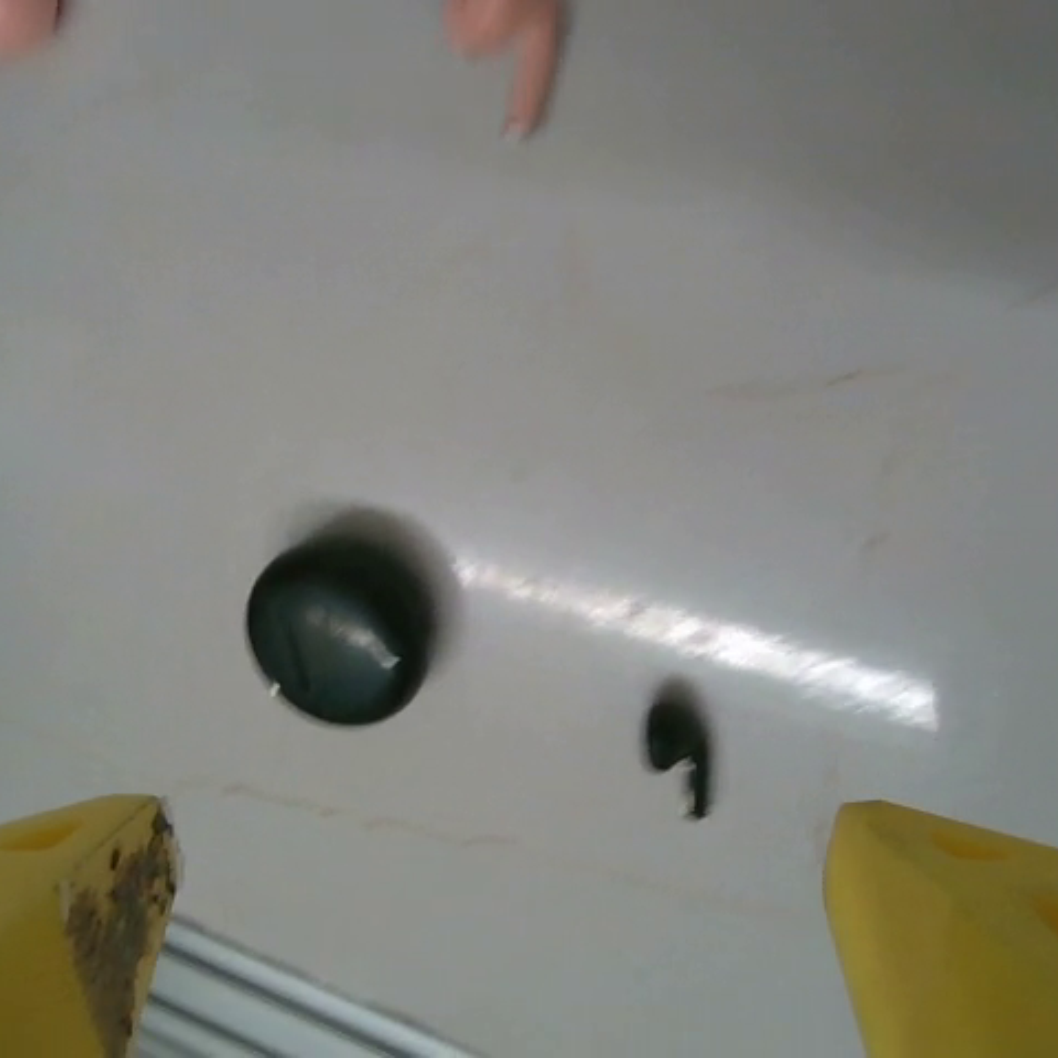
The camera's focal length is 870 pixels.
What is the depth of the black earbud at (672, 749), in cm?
21.1
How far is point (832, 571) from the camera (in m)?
0.184
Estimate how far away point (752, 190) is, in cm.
16.5
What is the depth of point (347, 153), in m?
0.190
